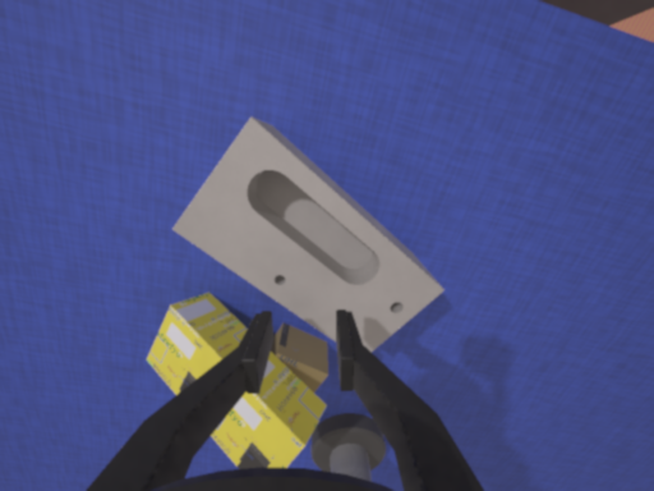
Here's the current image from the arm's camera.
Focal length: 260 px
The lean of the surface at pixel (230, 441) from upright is 62°.
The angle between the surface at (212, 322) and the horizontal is 90°.
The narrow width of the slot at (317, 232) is 3 cm.
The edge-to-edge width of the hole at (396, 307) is 1 cm.
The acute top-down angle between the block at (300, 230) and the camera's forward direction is 44°.
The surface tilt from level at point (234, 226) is 0°.
